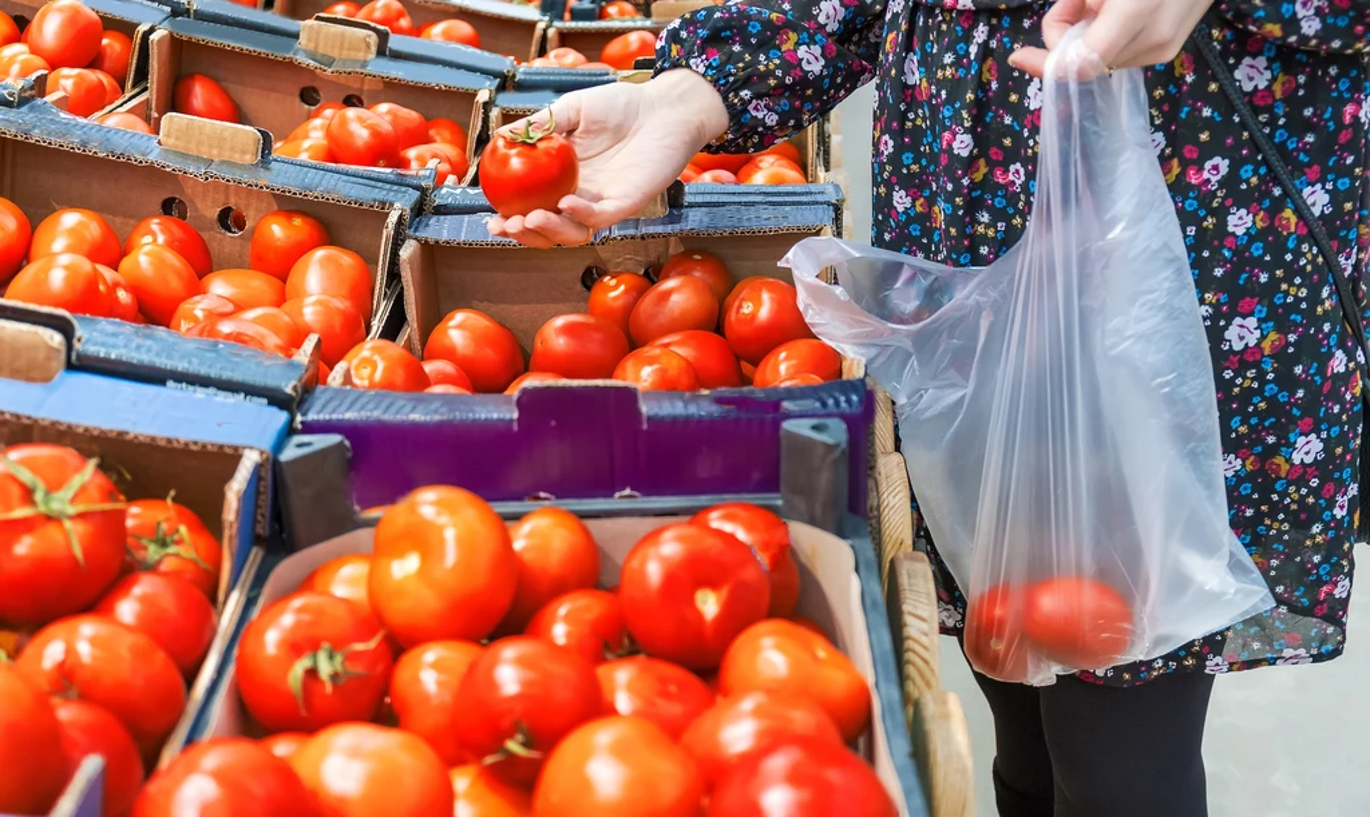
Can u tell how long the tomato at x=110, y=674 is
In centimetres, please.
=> 7.8
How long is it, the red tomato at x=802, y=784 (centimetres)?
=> 7.2
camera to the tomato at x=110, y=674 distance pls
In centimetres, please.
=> 90.7
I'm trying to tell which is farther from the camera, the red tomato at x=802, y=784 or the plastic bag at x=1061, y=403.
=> plastic bag
